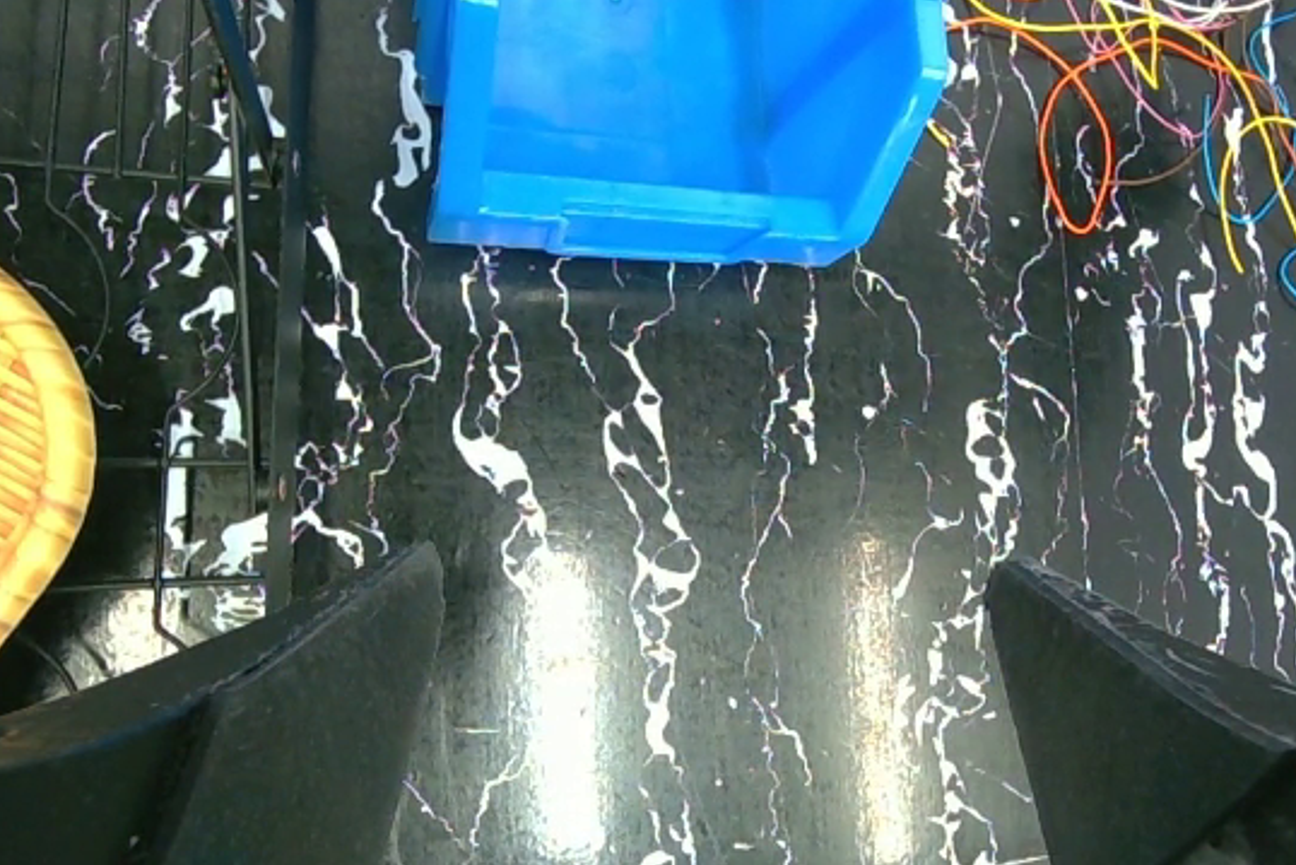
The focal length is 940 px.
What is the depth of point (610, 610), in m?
0.349
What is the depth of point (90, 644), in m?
0.284
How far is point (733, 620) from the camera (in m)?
0.367
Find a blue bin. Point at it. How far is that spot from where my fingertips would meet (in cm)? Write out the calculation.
Where the fingertips would meet: pixel (721, 576), depth: about 14.9 cm
Blue bin: pixel (685, 61), depth: about 38.3 cm
Ahead = object depth - fingertip depth = 38.3 - 14.9 = 23.4 cm
Right of the fingertips: about -1.8 cm
Down from the fingertips: about -18.0 cm
Total distance = sqrt(ahead^2 + right^2 + down^2) = sqrt(23.4^2 + (-1.8)^2 + (-18.0)^2) = 29.6 cm
